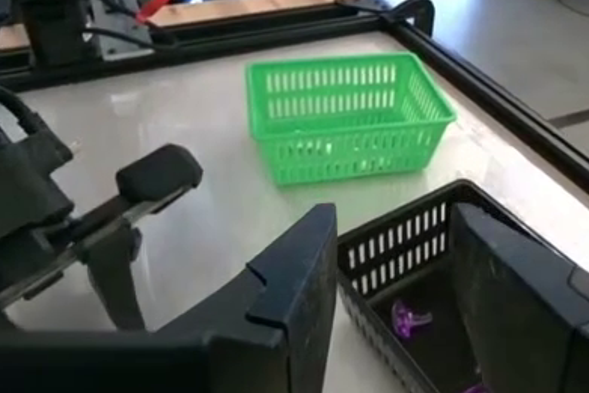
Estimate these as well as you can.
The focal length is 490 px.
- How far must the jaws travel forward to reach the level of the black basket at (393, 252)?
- 0.157 m.
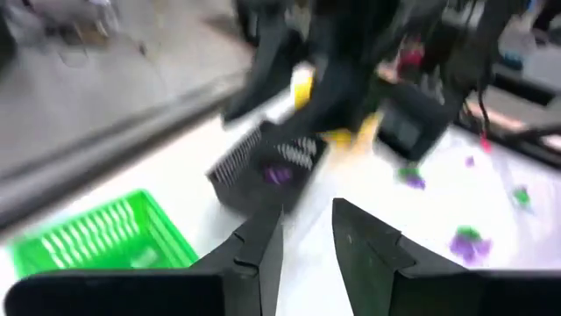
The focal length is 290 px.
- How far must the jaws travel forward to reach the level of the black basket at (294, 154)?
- 0.320 m.
